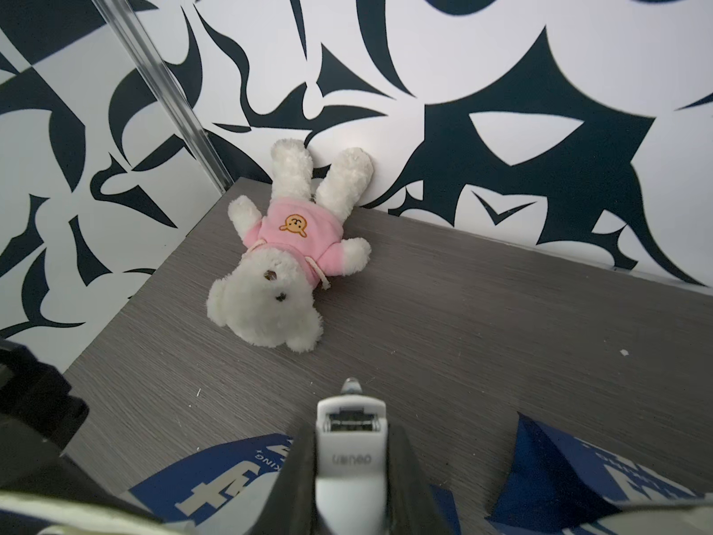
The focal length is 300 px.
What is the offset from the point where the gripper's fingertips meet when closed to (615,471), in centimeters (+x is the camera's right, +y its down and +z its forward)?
(15.8, 6.5, 8.7)

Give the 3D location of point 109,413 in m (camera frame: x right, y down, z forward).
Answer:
(-0.350, 0.193, 0.426)

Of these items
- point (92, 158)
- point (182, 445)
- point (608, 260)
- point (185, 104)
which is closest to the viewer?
point (182, 445)

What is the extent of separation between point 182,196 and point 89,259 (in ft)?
0.66

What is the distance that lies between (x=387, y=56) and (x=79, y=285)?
2.036ft

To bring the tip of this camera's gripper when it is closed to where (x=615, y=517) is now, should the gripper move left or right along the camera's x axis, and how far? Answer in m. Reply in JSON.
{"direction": "right", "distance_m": 0.107}

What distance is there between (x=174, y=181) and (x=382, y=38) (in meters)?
0.51

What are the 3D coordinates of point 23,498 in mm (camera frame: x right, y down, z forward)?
(-132, 85, 119)

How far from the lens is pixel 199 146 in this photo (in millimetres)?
637

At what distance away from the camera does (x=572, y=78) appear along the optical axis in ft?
0.96

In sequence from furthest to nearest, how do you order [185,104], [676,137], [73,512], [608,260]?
[185,104]
[608,260]
[676,137]
[73,512]

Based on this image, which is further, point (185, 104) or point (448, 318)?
point (185, 104)

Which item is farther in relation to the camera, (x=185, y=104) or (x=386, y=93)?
(x=185, y=104)

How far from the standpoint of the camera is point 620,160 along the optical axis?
1.054ft

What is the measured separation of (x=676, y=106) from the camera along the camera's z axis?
0.27 meters

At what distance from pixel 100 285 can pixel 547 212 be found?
2.511 ft

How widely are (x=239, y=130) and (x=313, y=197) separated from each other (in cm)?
22.6

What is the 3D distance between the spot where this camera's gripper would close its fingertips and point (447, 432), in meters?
0.28

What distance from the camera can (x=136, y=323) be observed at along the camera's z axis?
50.8cm

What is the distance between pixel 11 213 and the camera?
0.45m

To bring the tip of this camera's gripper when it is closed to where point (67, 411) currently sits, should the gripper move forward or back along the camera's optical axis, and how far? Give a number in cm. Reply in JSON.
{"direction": "forward", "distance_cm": 8.0}

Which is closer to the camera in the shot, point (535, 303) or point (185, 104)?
point (535, 303)

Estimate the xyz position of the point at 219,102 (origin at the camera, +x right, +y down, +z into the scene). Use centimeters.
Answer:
(-25.0, -28.1, 55.1)

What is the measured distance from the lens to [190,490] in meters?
0.19

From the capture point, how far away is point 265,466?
239 mm

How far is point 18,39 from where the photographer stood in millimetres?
409

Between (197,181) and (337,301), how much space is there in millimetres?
459
